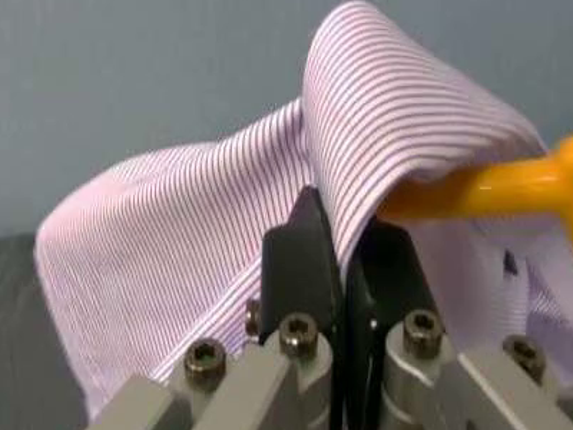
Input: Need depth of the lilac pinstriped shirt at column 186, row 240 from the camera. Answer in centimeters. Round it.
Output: Looks like 17 cm.
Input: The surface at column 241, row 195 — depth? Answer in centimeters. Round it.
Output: Looks like 16 cm.
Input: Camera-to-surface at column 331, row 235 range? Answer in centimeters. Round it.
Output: Looks like 12 cm.
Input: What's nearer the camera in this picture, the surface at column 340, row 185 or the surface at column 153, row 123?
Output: The nearer one is the surface at column 340, row 185.
